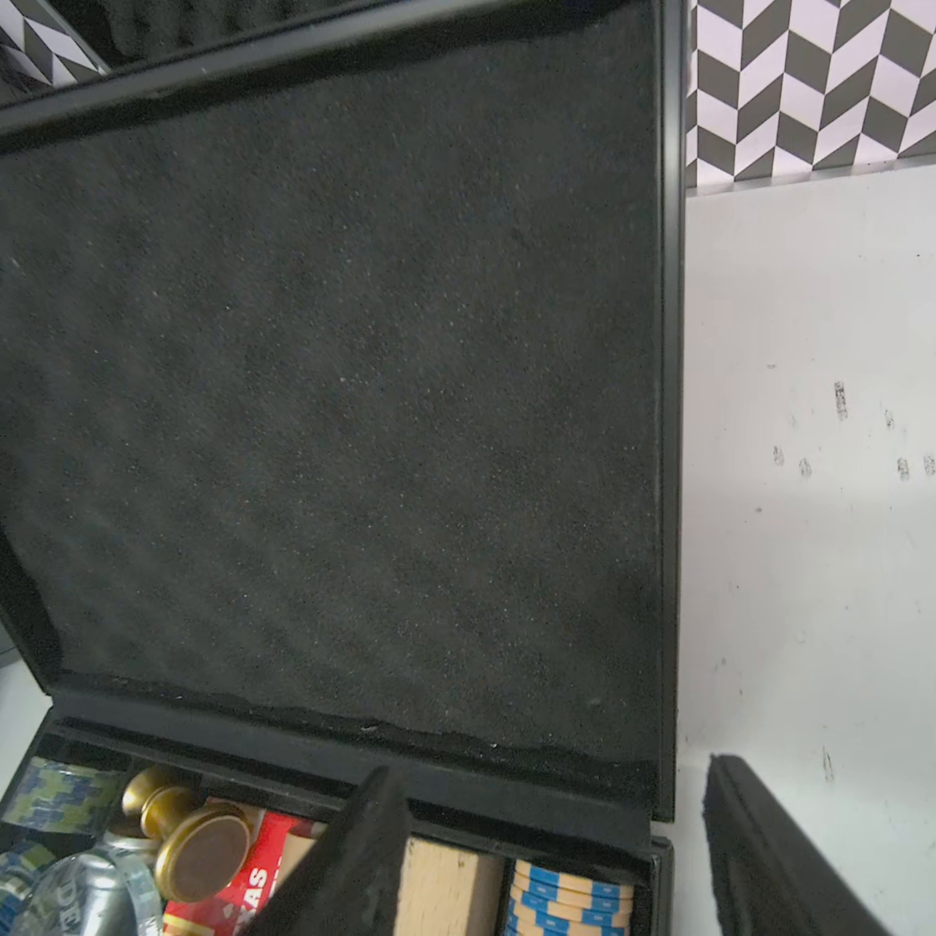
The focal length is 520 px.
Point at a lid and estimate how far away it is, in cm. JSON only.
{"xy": [267, 336], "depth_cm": 14.4}
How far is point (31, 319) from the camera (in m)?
0.16
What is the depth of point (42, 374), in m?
0.17
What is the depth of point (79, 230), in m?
0.14
